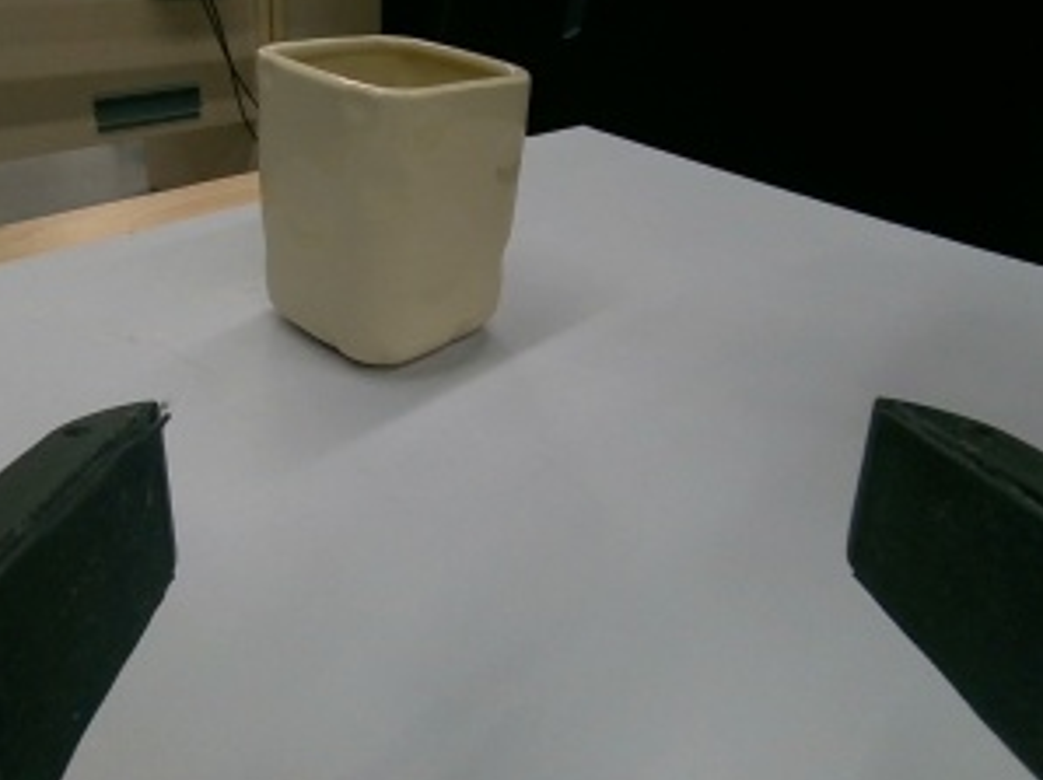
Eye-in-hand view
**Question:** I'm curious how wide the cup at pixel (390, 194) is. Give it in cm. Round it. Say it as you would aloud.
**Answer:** Ten centimetres.

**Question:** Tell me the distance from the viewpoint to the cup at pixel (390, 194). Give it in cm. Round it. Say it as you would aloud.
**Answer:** Twenty-five centimetres.

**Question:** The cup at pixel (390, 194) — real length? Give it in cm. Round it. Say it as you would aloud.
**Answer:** Fourteen centimetres.

